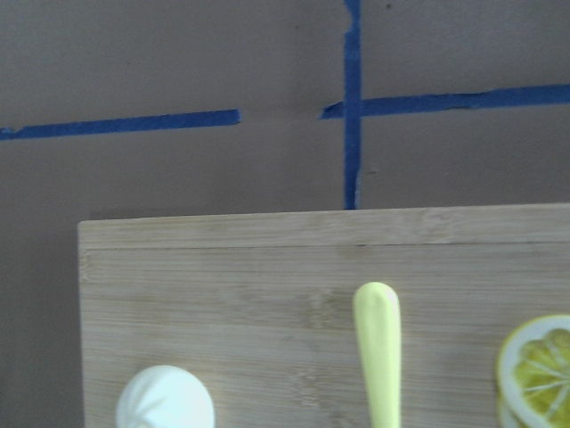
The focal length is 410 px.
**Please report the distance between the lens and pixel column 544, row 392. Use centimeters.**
Maybe 18.4 cm.

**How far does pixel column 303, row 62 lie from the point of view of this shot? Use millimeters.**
Depth: 246 mm.

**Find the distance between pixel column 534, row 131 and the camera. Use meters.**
Around 0.207 m.

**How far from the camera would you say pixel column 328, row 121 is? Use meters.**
The camera is 0.241 m from pixel column 328, row 121.

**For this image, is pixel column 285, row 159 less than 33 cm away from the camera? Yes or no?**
yes

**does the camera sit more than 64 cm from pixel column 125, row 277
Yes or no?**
no

